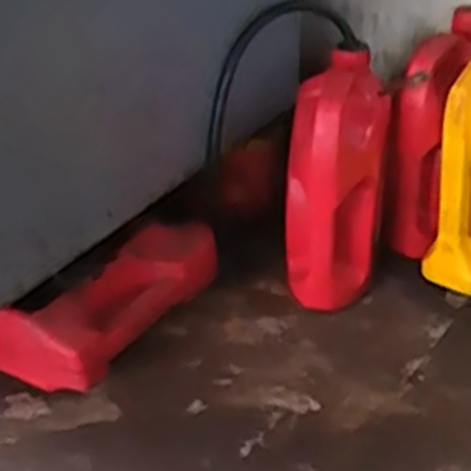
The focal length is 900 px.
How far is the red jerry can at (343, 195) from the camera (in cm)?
106.9
